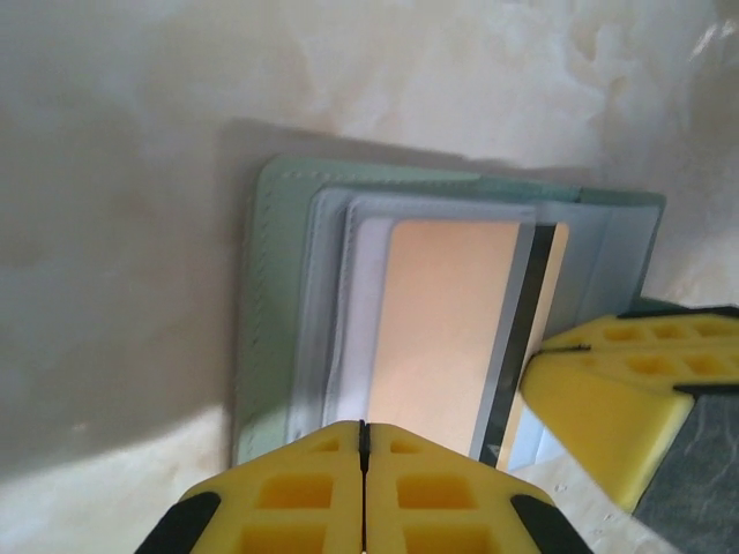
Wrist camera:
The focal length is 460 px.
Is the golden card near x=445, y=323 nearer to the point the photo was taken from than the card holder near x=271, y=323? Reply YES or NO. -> NO.
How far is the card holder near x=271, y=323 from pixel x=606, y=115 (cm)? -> Roughly 12.1 cm.
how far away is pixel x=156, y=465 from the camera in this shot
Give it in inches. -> Roughly 3.7 in.
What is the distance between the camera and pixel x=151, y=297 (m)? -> Roughly 0.084 m.
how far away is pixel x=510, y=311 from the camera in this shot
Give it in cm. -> Roughly 12.6 cm.
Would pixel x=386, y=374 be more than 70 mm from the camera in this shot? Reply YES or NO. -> YES.
